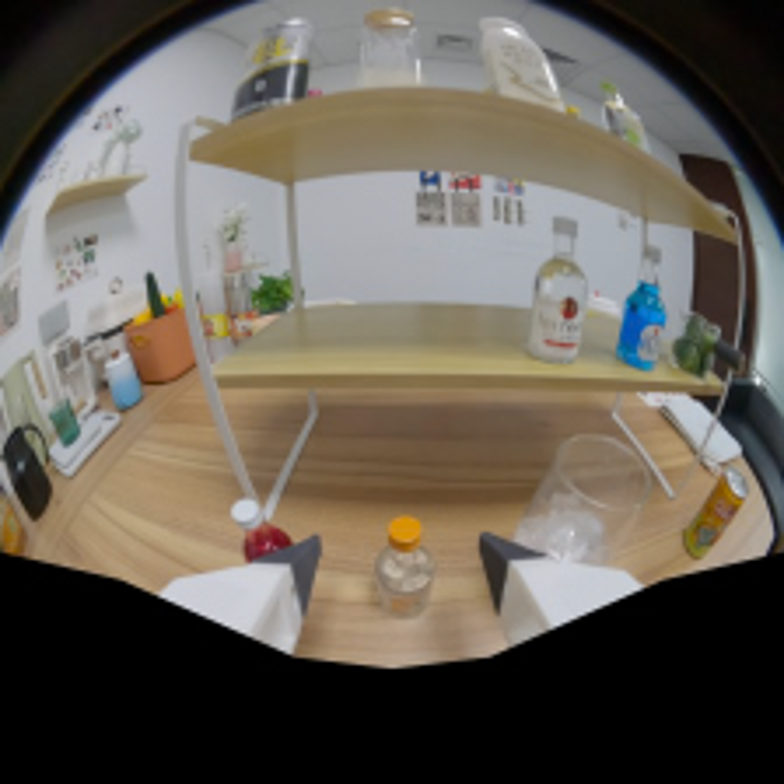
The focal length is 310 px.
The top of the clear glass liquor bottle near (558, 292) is 10 inches above the work surface.
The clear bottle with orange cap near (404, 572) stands 4 inches high.
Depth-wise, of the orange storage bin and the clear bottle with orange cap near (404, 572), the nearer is the clear bottle with orange cap.
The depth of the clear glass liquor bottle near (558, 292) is 6 inches.
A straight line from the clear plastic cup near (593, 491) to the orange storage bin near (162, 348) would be 29 inches long.
